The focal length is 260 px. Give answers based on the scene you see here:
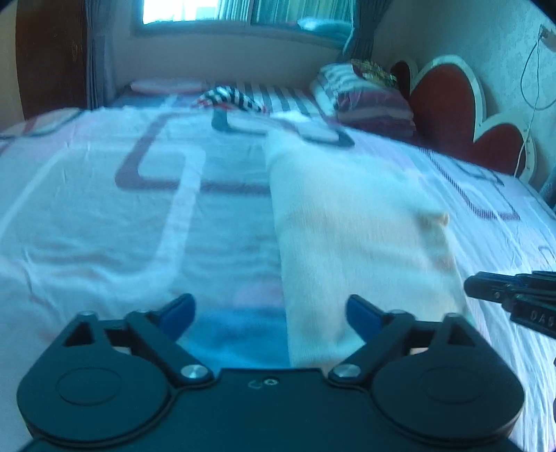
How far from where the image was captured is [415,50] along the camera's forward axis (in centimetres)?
133.7

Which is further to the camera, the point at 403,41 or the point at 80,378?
the point at 403,41

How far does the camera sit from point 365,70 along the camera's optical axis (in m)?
1.30

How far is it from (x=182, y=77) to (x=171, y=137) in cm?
160.0

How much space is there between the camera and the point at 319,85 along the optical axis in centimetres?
153.5

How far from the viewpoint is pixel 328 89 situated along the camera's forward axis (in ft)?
4.63

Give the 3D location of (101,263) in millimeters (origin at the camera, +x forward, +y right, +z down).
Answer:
(205, -159, 27)

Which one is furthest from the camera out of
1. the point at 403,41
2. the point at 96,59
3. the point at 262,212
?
the point at 403,41

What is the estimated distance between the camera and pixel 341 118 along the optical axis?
1288 millimetres

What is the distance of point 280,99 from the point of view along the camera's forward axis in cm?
146.8

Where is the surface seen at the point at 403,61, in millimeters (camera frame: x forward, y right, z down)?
(1427, 996, -1299)

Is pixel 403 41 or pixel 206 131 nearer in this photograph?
pixel 206 131

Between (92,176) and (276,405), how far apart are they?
37.1 centimetres

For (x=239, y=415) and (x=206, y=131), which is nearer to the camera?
(x=239, y=415)

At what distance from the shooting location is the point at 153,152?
35.6 centimetres

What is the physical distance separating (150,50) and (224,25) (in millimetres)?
568

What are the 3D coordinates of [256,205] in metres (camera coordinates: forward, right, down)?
(0.294, -0.016, -0.033)

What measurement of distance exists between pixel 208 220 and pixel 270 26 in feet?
6.34

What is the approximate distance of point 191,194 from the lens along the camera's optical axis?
295 millimetres

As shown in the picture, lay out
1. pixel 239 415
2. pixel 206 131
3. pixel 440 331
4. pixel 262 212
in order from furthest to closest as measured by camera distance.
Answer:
pixel 206 131 > pixel 262 212 > pixel 440 331 > pixel 239 415

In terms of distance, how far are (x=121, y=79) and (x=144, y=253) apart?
2017 millimetres

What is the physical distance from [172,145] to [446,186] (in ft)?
1.73

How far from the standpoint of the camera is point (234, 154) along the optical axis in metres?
0.37
